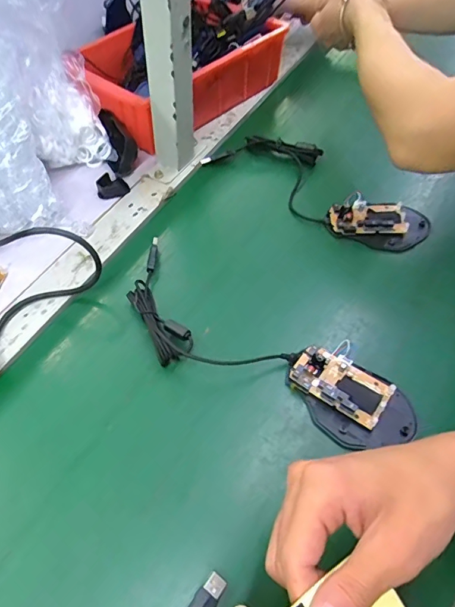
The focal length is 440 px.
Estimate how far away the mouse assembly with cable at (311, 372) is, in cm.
40.7
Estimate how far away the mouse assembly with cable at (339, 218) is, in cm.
53.6
